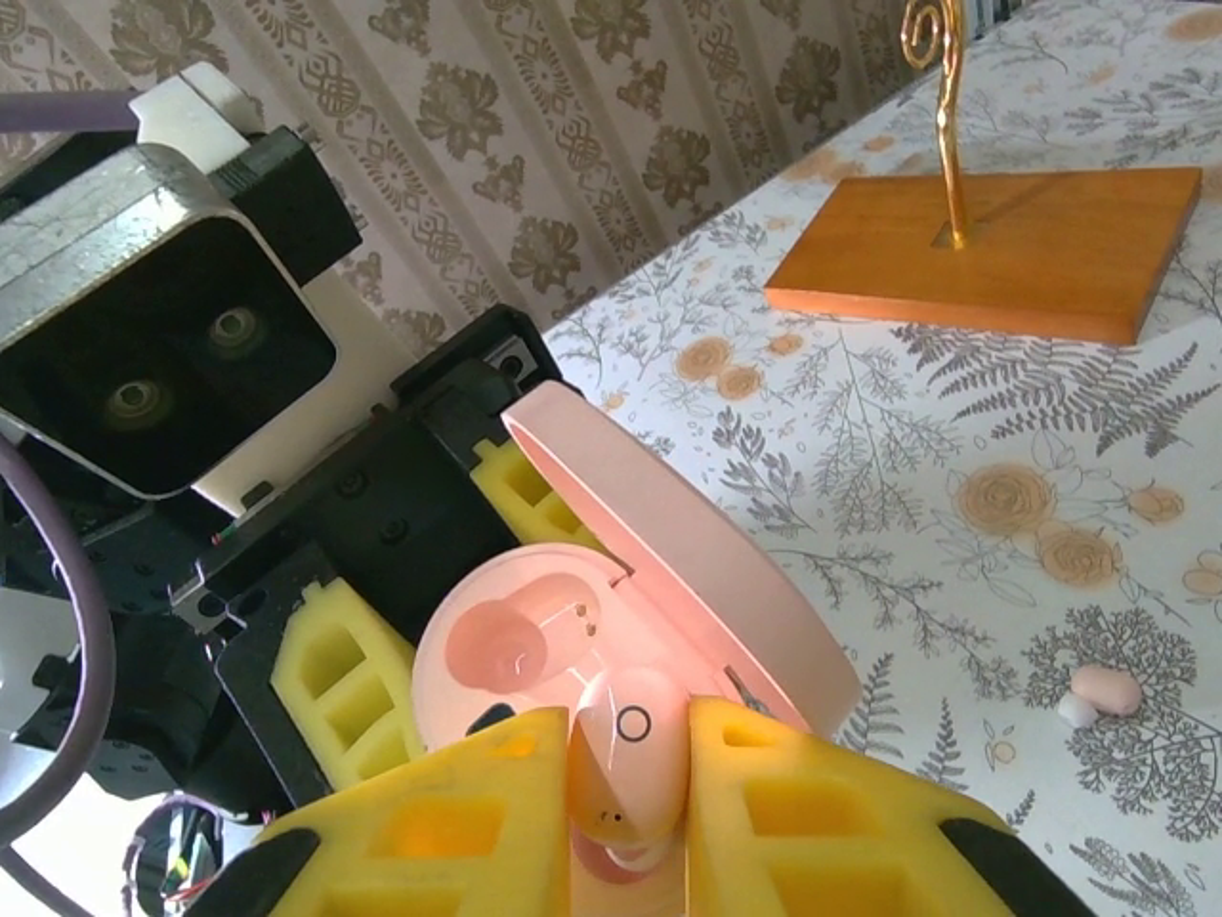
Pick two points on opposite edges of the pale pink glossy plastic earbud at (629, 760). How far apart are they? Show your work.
Actual size ≈ 2.2 cm
Endpoints: (629, 669), (629, 868)
Size in pixels = 868 - 669 = 199 px
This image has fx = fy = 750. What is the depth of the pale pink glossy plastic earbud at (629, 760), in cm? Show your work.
Distance from the camera = focal length · actual size / size in pixels = 750 · 2.2 / 199 = 8.3 cm
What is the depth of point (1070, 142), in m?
0.481
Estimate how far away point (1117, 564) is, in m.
0.301
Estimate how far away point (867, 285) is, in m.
0.449
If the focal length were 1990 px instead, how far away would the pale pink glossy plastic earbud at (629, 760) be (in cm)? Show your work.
Distance from the camera = focal length · actual size / size in pixels = 1990 · 2.2 / 199 = 22.0 cm
